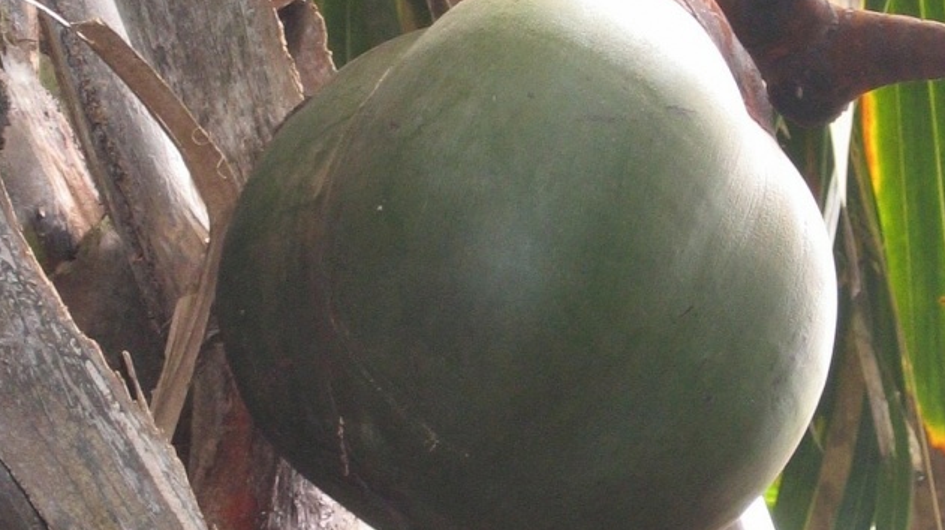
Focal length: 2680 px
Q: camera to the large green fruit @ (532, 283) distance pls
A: About 1.2 meters
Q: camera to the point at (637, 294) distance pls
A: About 1.2 meters
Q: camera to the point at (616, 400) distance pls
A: About 1.2 meters
